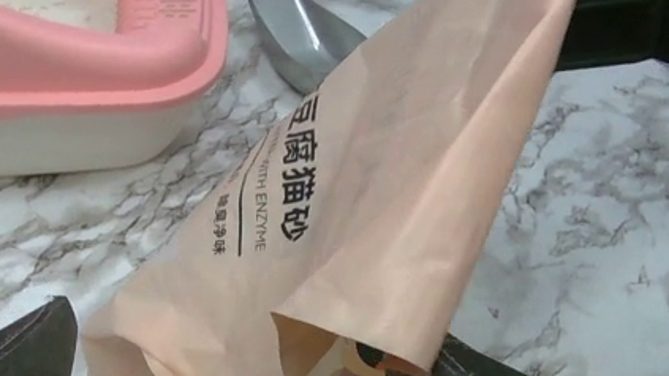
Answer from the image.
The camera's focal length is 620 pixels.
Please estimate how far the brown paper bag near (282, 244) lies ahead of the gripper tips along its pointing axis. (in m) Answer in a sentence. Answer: In the gripper's forward direction, the gap from the tips to the brown paper bag near (282, 244) measures 0.025m.
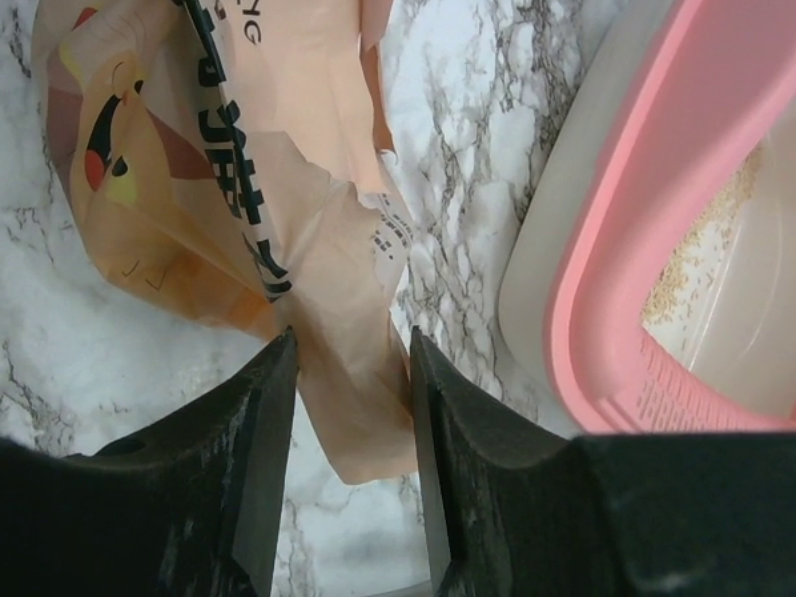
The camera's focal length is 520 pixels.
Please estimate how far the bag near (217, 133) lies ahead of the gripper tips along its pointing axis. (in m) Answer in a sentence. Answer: In the gripper's forward direction, the gap from the tips to the bag near (217, 133) measures 0.031m.
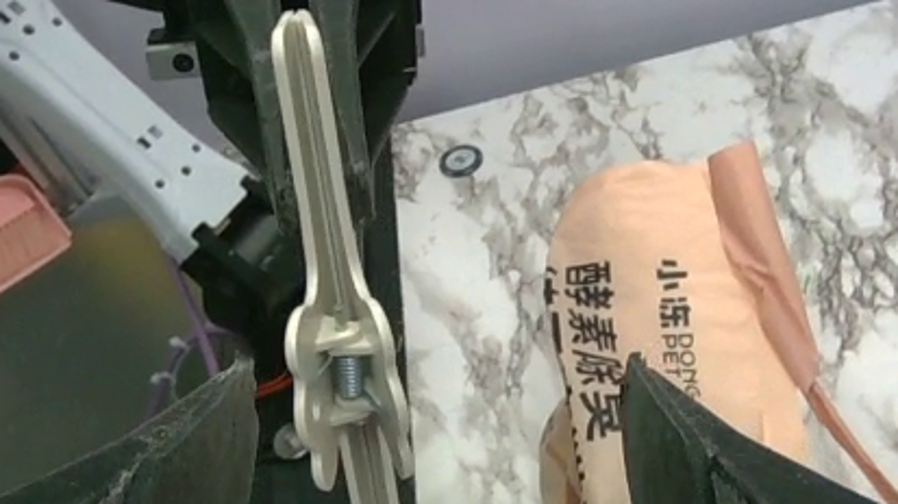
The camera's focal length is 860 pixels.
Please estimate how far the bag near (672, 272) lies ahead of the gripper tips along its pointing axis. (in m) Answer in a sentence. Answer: In the gripper's forward direction, the gap from the tips to the bag near (672, 272) measures 0.174m.
